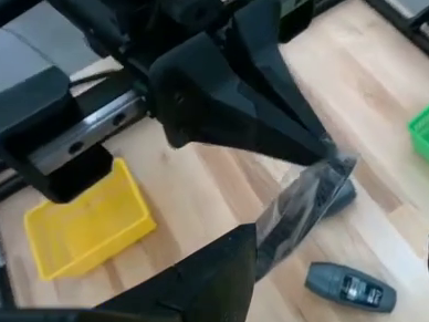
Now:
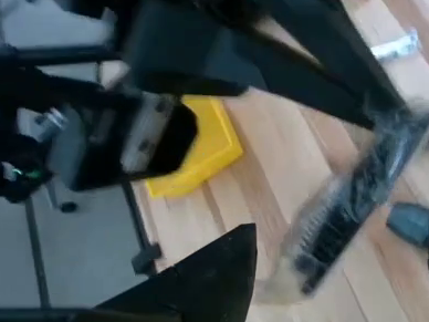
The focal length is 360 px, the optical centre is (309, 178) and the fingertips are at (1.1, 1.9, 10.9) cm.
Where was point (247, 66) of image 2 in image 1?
[245, 100]
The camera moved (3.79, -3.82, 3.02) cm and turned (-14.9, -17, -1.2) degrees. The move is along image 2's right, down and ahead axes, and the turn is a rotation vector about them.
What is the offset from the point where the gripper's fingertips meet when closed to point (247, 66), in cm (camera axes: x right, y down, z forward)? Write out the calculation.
Match in image 1: (245, 100)
Lens distortion: small
Without the rotation = (245, 100) rotated by (14.9, 17, 1.2) degrees = (355, -6)
Parallax in x = 355 − 247 = 108 px
Pixels from centre = 355 − 309 = 46 px
Depth = (focal length × move right − pixels from centre × move ahead) / parallax = (360 × 3.79 − 46 × 3.02) / 108 = (1364.4 − 138.92) / 108 = 1225.48 / 108 = 11.3 cm
Right of the camera = (x − centre x) × depth / focal length = (247 − 309) × 11.3 / 360 = -1.9 cm
Down from the camera = (y − centre y) × depth / focal length = (66 − 178) × 11.3 / 360 = -3.5 cm
Offset = (right, down, depth) − fingertips = (-1.9, -3.5, 11.3) − (1.1, 1.9, 10.9) = (-3.0, -5.4, 0.4) cm
Would closing now pinch that exact spot? no
